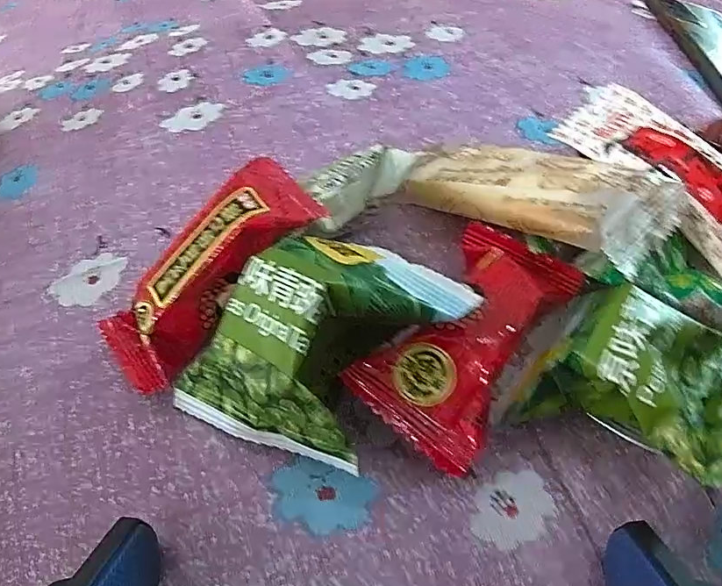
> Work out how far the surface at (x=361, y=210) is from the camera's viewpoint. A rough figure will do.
Close to 16 cm.
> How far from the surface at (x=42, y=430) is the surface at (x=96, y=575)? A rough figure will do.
It's about 6 cm.
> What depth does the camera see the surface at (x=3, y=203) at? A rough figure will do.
The surface at (x=3, y=203) sits about 19 cm away.
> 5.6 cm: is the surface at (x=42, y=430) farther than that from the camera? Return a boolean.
true
